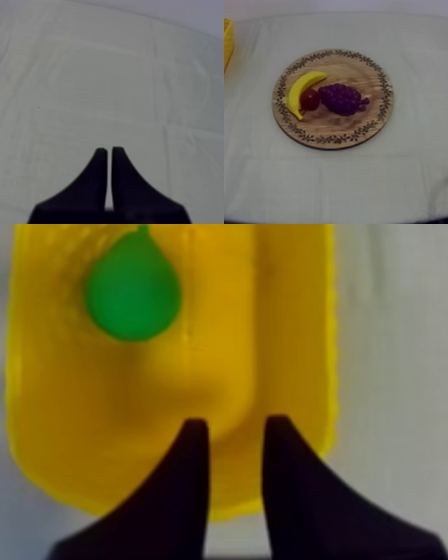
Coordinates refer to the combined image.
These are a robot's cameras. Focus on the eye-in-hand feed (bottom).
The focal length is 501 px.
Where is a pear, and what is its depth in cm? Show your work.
Pixel: (132, 286)
Edges: (91, 316), (172, 265)
Size in the image = sqrt((172 - 91)^2 + (316 - 265)^2) = 96 px
Actual size: about 6.5 cm
Depth = focal length * actual size / size in the image = 501 * 6.5 / 96 = 33.9 cm
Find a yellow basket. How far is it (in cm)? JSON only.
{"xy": [42, 420], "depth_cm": 30.1}
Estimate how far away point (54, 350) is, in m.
0.324
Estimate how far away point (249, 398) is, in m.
0.363
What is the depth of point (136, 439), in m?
0.362
